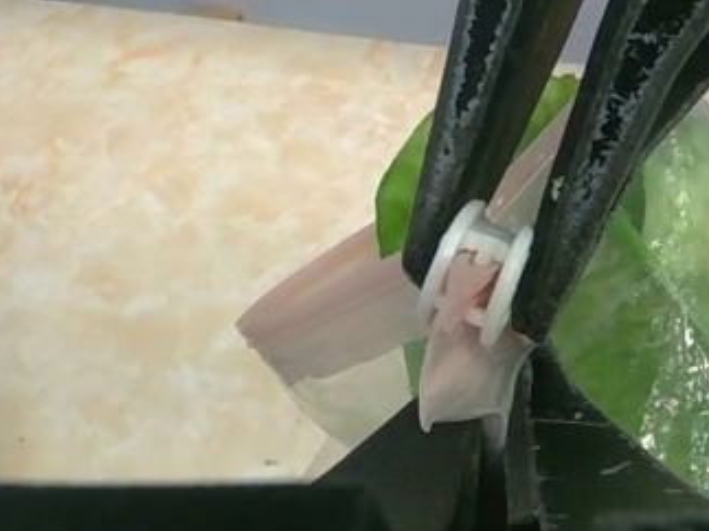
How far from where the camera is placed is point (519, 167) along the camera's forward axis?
112mm

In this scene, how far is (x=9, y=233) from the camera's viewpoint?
60.4 cm

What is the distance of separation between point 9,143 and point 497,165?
2.039ft

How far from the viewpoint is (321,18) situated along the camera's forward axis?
829 mm

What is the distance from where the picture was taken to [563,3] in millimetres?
97

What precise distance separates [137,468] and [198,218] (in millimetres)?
178

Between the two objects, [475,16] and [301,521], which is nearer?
[301,521]

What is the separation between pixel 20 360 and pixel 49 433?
0.056 meters

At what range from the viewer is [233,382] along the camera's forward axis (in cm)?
50.1

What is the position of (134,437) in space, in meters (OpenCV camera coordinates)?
(-0.103, 0.082, 0.484)

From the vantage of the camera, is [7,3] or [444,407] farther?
[7,3]

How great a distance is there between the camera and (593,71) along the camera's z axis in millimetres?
96

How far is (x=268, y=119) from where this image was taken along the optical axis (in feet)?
2.192

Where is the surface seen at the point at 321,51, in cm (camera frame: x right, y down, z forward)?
(-2.3, -16.4, 72.8)

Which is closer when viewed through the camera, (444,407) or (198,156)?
(444,407)

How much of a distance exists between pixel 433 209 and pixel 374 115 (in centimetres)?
55.9

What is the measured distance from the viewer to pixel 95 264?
1.891 feet

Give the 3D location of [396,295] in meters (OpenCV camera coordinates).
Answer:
(0.007, 0.004, 0.144)

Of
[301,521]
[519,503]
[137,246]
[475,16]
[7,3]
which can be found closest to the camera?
[301,521]

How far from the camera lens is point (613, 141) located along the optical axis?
0.319 ft

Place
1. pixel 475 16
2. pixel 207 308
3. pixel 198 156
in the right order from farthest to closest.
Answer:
pixel 198 156 > pixel 207 308 > pixel 475 16

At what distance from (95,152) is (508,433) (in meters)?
0.597

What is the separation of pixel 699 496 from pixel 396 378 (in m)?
0.079
